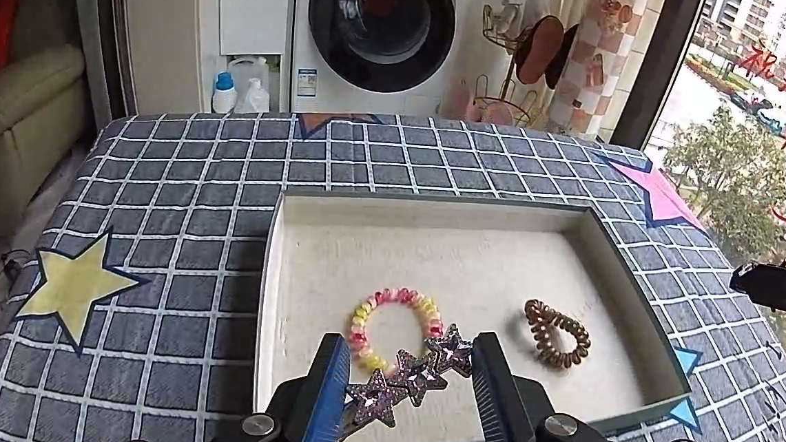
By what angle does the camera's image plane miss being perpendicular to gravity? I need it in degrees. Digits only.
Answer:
50
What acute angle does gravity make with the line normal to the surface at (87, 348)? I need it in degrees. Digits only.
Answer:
0
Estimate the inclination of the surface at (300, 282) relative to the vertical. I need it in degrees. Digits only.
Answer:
89
